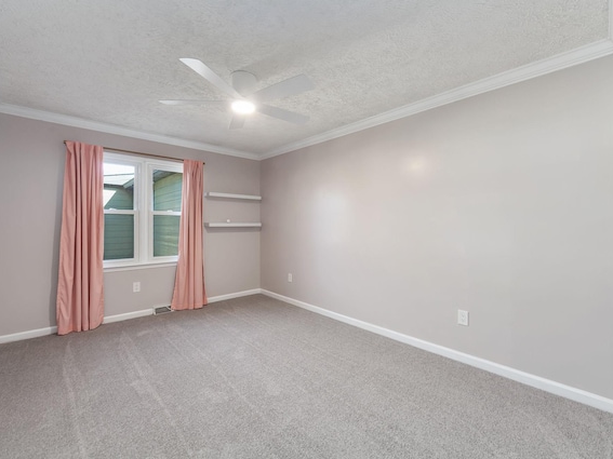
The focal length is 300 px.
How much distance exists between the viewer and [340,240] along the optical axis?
3790mm

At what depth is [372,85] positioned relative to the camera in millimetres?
2583

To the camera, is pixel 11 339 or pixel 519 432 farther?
pixel 11 339

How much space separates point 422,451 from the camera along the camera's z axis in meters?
1.62

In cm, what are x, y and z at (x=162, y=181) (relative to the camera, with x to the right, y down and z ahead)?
(-201, -66, 420)

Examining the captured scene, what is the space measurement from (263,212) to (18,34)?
11.5 feet

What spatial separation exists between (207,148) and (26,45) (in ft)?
8.15

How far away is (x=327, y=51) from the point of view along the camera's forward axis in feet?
6.79

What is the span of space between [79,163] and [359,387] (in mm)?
3669

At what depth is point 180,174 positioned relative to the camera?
435cm

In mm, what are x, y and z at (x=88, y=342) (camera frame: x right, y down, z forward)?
(-2196, 1141, 3015)

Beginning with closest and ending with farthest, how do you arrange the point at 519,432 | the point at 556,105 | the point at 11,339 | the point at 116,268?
the point at 519,432
the point at 556,105
the point at 11,339
the point at 116,268

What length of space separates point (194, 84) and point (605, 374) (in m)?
3.63

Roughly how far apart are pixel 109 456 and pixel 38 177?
3000 millimetres

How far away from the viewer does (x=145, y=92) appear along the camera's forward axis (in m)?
2.67

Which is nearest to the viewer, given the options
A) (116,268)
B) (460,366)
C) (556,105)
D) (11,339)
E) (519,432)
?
(519,432)

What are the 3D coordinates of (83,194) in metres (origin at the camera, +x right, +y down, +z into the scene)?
(-2.50, -0.39, 3.36)

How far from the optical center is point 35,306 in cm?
319

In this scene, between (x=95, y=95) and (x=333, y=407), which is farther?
(x=95, y=95)

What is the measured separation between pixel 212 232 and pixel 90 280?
1634 millimetres

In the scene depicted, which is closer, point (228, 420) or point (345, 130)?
point (228, 420)

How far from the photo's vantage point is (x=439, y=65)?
7.39 ft

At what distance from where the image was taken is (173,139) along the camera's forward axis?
409cm
